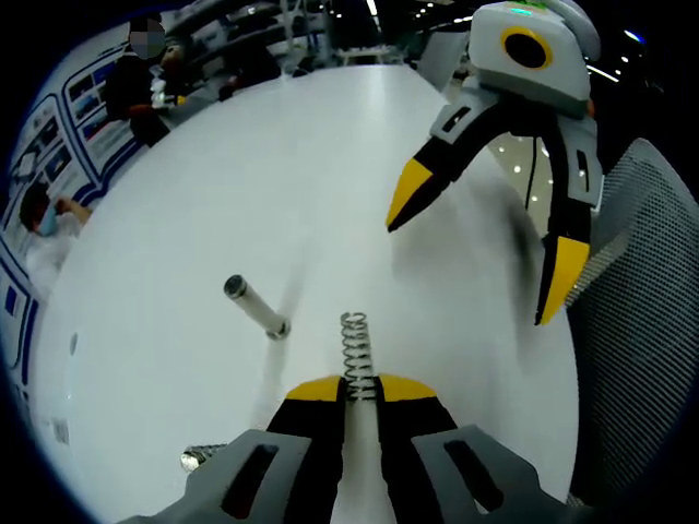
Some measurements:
| pixel [351, 85] depth from viewpoint | 555 mm |
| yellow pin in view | no |
| the upright pin observed depth | 105 mm |
| pixel [189, 292] depth from viewpoint | 166 mm |
